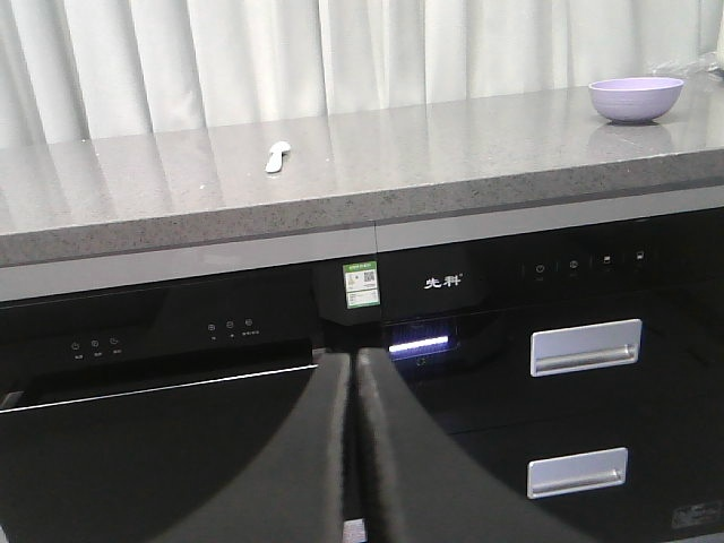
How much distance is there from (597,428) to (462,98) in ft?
2.466

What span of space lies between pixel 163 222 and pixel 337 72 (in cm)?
69.2

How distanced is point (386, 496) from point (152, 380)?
0.748m

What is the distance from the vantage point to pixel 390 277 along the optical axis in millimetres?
750

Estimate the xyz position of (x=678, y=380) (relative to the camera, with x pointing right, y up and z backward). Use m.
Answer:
(0.499, -0.201, -0.863)

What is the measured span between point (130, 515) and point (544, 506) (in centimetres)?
65.1

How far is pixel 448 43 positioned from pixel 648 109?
1.697ft

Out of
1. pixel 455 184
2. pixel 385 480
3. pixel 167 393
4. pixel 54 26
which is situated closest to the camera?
pixel 385 480

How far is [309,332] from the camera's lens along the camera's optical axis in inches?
30.17

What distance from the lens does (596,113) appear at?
97.3cm

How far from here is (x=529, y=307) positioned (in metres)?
0.788

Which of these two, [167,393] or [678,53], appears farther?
[678,53]

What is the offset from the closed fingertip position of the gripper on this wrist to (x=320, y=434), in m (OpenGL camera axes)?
(-0.005, 0.002, 0.037)

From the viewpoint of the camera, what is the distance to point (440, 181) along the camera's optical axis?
69.8 centimetres

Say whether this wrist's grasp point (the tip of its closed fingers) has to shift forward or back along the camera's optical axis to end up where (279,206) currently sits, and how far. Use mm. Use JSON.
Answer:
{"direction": "forward", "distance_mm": 565}

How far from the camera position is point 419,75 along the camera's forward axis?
49.90 inches

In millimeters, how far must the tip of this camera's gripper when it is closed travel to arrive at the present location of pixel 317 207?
577

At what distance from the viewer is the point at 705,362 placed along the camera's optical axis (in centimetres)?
85.5

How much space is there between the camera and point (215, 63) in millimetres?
1215

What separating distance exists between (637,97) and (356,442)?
87.2 cm

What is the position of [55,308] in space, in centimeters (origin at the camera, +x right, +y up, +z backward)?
(-36.6, -7.5, -70.8)

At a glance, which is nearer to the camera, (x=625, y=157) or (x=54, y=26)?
(x=625, y=157)

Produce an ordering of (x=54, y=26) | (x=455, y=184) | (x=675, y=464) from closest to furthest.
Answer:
(x=455, y=184) → (x=675, y=464) → (x=54, y=26)

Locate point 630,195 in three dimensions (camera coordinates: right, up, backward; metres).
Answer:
(0.363, 0.068, -0.731)

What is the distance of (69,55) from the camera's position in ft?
4.011

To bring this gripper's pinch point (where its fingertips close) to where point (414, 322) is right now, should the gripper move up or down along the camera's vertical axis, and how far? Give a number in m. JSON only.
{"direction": "down", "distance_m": 0.074}

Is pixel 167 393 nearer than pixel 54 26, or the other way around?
pixel 167 393
